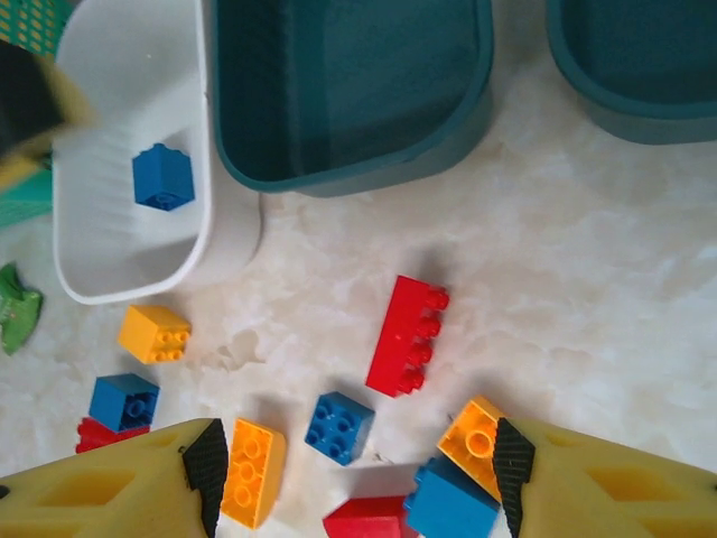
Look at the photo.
Operator: How much do the fingers need to go left or right to get in line with the long red brick at (406, 334) (millimeters)? Digits only. Use signs: + is left.
Robot: -25
Operator: What is the forward (approach-axis) distance from the jaw tips to the long red brick at (406, 334) (millimeters)? Digits only.
Robot: 128
